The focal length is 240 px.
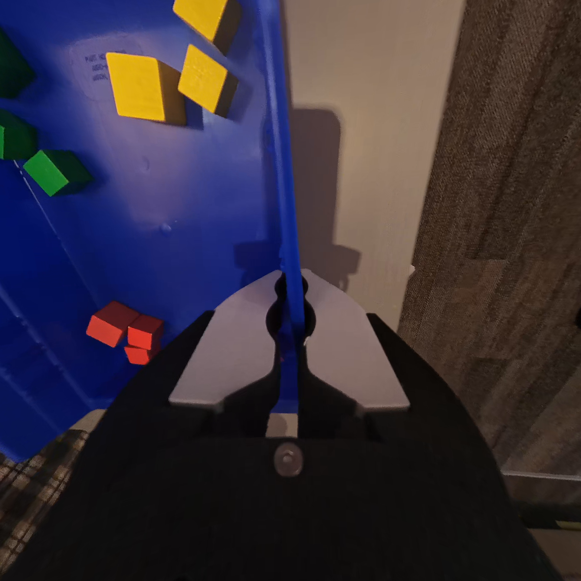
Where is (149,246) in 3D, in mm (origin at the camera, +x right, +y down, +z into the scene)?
(-110, -35, 190)

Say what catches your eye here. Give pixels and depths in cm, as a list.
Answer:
- blue box (176, 239): 18.5 cm

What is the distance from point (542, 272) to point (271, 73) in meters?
1.289

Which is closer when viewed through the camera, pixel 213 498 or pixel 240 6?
pixel 213 498

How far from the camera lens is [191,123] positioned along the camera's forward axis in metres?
0.147

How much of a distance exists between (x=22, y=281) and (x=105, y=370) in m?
0.098

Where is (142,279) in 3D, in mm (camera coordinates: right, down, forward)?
(-125, -9, 206)

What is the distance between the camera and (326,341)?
0.082 m

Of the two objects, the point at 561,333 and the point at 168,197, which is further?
the point at 561,333

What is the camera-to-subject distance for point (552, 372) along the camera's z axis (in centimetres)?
115.3

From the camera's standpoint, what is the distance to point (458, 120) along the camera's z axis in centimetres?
72.4

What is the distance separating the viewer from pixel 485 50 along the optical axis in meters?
0.647

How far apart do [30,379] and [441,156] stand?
1.021 meters

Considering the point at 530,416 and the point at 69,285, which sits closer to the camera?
the point at 69,285

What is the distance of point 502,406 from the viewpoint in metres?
1.294

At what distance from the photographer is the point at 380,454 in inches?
1.98

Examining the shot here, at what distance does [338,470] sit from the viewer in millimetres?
48

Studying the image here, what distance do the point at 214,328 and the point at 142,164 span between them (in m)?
0.141
